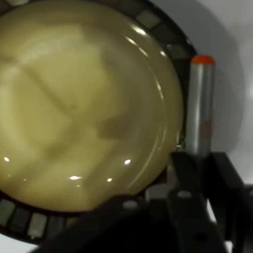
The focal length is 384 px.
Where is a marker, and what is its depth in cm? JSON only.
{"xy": [200, 103], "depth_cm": 15.9}
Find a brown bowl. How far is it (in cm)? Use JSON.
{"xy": [34, 109], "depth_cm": 30.3}
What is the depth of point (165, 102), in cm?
29.9
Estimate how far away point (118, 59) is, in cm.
28.8
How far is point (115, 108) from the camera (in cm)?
30.7
